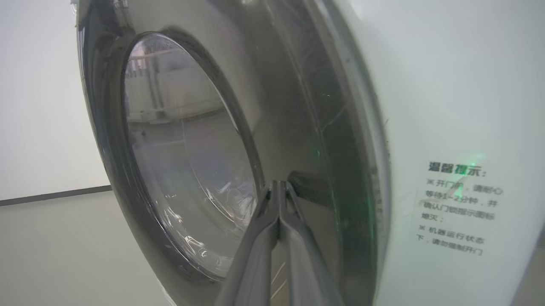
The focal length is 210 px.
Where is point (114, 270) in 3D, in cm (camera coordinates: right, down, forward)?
(-52.9, 40.0, 68.6)

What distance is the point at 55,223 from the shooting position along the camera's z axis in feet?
3.17

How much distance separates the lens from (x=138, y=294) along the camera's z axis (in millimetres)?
593

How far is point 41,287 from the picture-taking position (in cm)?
61.2

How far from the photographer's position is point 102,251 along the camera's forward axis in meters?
0.77

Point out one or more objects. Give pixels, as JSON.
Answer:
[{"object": "washing machine door", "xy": [306, 127]}]

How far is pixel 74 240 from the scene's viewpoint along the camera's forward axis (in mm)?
844

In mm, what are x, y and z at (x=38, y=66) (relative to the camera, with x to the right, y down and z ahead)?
(-1114, -411, 941)

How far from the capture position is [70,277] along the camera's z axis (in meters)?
0.66

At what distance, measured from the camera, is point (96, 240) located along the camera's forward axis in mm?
832

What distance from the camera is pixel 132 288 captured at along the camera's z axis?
0.62 metres
